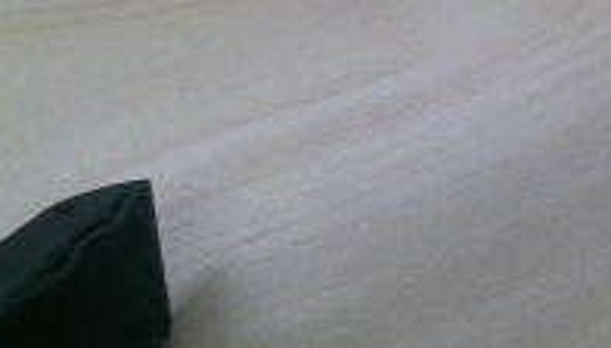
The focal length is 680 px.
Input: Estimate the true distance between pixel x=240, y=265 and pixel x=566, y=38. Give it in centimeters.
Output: Roughly 6.6 cm.
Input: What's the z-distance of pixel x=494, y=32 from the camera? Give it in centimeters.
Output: Around 11.5 cm.
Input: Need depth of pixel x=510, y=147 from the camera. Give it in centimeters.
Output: Approximately 10.4 cm.
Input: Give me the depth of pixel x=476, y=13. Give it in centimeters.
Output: Its depth is about 11.7 cm.
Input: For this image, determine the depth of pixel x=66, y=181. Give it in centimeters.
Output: Maybe 11.6 cm.
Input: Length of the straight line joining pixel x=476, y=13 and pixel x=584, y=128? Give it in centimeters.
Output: My estimate is 2.9 cm.
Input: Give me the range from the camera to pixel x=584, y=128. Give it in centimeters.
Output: Close to 10.4 cm.
